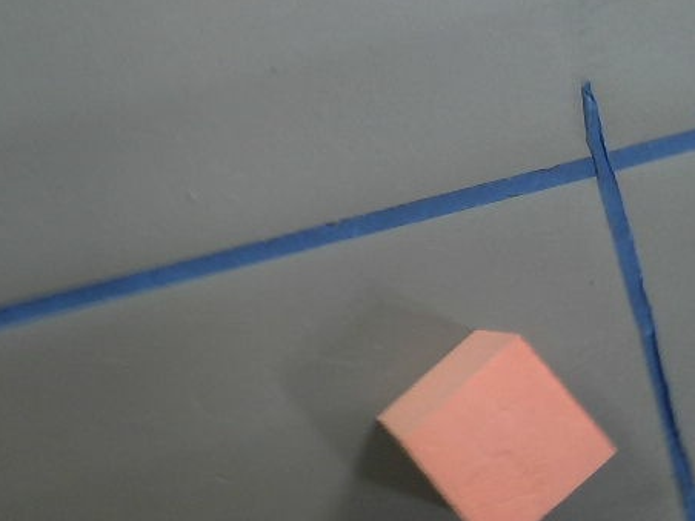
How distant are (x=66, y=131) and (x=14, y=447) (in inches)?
5.65

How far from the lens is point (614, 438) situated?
1.128 feet

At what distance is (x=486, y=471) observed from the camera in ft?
0.898

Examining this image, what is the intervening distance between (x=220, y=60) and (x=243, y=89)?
0.017m

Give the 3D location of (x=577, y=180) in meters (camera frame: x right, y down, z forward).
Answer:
(0.110, -0.038, 0.351)

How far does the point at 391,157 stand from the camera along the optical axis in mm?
340

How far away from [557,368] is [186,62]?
0.739 ft

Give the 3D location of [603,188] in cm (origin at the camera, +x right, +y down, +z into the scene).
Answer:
(12.3, -3.5, 35.2)

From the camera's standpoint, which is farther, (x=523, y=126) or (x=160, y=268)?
(x=523, y=126)

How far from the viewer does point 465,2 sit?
1.149 ft

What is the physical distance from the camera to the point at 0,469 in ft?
1.005

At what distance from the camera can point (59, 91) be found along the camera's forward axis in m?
0.322

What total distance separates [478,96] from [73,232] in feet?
0.656

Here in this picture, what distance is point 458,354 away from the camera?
12.72 inches

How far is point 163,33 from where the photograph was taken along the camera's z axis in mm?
330

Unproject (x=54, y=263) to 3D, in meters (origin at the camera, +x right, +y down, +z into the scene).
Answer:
(-0.131, 0.001, 0.316)

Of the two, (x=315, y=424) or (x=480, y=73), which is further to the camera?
(x=480, y=73)

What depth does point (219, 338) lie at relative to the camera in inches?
12.71

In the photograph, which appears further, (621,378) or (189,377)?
(621,378)

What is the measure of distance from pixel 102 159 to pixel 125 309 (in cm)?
6.9

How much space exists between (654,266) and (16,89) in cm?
31.0
